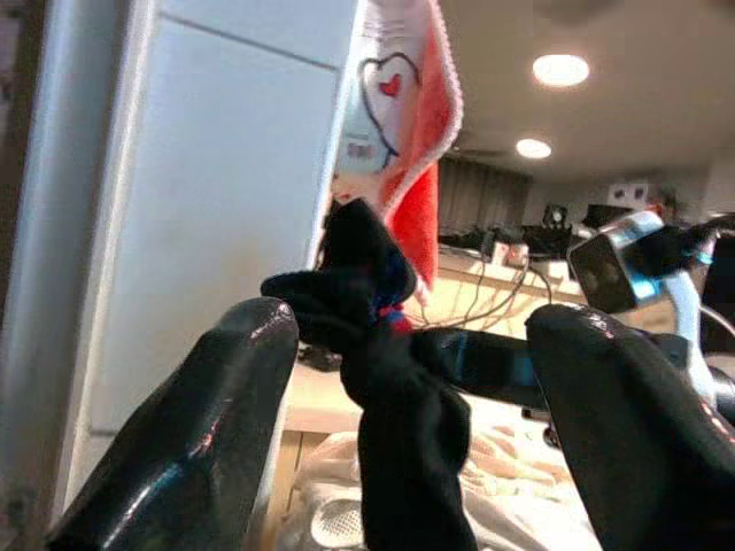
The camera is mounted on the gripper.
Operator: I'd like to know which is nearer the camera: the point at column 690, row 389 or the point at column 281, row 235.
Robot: the point at column 690, row 389
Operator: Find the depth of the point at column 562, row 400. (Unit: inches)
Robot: ~3.4 inches
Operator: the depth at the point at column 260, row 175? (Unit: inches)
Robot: ~13.2 inches
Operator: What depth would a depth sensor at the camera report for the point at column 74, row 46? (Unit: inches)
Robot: ~11.1 inches
